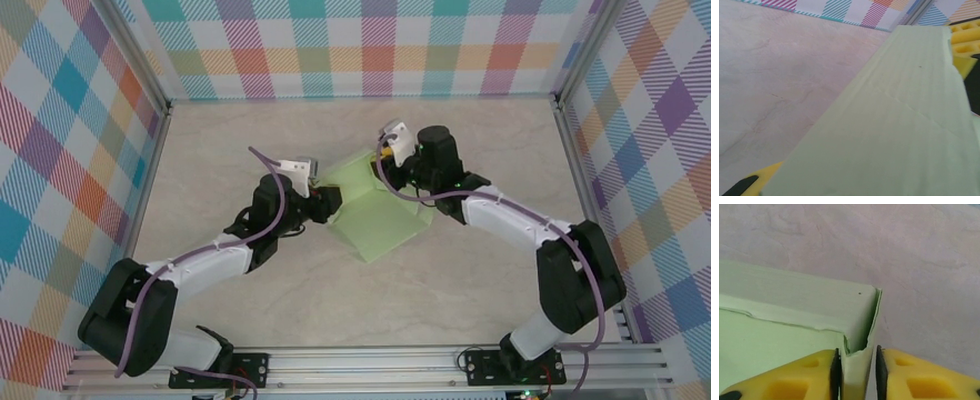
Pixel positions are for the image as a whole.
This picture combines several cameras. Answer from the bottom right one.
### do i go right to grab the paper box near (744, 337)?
no

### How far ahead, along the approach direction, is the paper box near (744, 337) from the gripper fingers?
~3 cm

